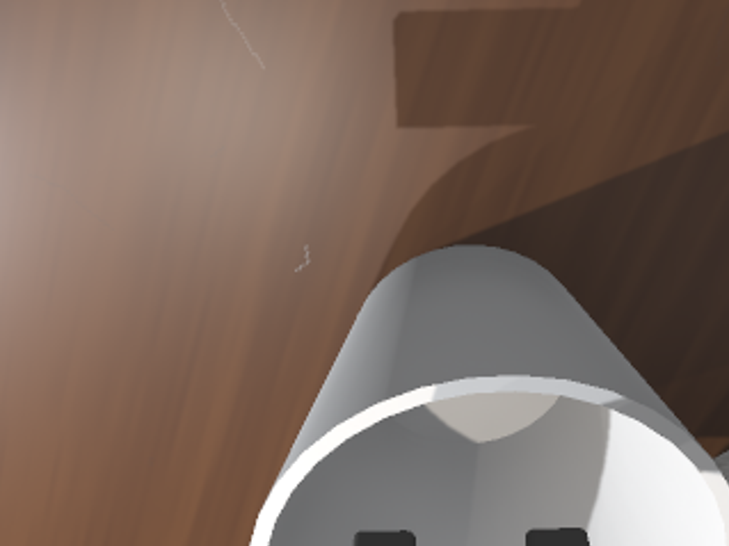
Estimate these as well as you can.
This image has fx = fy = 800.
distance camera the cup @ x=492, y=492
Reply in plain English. From the lens, the cup @ x=492, y=492 is about 8.2 inches away.
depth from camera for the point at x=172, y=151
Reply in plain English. The distance between the lens and the point at x=172, y=151 is 7.6 inches.
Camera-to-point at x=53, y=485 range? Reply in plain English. The depth at the point at x=53, y=485 is 9.5 inches.
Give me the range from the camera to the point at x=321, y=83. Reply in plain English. The camera is separated from the point at x=321, y=83 by 7.2 inches.
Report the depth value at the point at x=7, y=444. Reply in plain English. The camera sees the point at x=7, y=444 at a depth of 9.2 inches.
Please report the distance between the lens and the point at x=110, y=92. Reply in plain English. Relative to the camera, the point at x=110, y=92 sits at a depth of 7.4 inches.
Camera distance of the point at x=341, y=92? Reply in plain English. From the viewpoint of this photo, the point at x=341, y=92 is 7.3 inches away.
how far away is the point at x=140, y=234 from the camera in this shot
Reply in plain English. The estimated depth of the point at x=140, y=234 from the camera is 8.0 inches.
